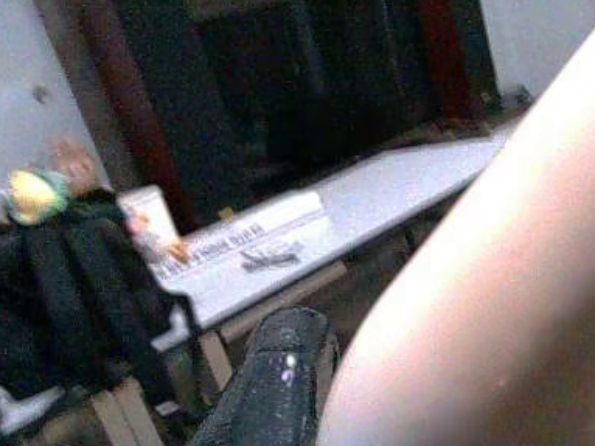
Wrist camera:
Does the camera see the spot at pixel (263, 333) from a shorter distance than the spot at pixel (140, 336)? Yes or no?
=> Yes.
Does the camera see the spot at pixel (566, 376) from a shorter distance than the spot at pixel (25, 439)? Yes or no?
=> Yes.
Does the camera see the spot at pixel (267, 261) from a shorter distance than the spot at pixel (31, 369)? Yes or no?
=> No.
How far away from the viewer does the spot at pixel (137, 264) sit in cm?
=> 96.6cm.
